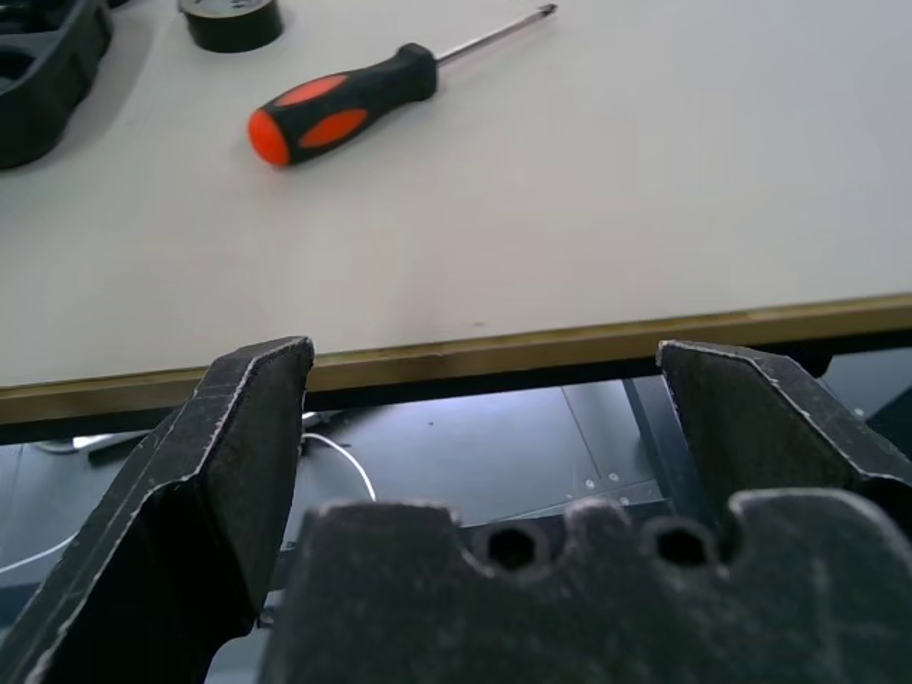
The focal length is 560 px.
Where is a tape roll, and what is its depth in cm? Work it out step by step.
Location: (231, 22)
Edges: (188, 27), (282, 27)
Size in pixels = 282 - 188 = 94 px
True size: about 4.7 cm
Depth = focal length * true size / size in pixels = 560 * 4.7 / 94 = 28.0 cm
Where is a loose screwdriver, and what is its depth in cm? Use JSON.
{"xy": [349, 104], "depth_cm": 23.8}
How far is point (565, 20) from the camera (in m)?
0.296
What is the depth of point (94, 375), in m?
0.183
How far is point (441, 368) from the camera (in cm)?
19.0
